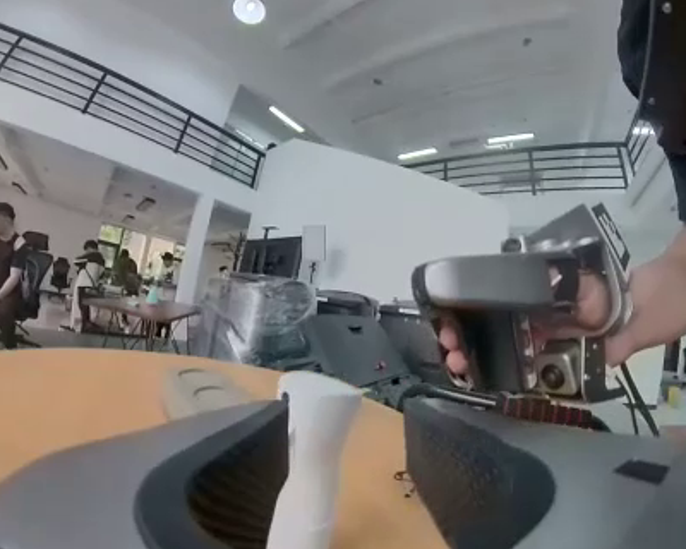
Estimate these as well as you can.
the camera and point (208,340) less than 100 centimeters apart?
no
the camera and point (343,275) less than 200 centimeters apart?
no
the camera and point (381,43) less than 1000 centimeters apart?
yes
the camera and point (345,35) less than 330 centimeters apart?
no
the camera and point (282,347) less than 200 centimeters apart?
yes
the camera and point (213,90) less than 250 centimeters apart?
no
